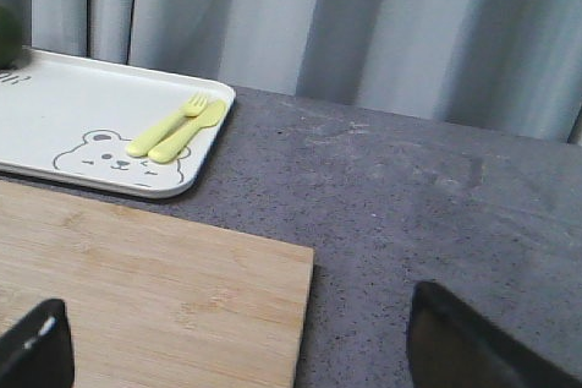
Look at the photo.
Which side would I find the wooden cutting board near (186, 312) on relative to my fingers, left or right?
Hmm, left.
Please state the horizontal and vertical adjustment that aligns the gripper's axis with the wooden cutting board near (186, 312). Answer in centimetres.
You'd move 3.3 centimetres left and 13.4 centimetres down.
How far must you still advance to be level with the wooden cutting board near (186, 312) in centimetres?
20.8 centimetres forward.
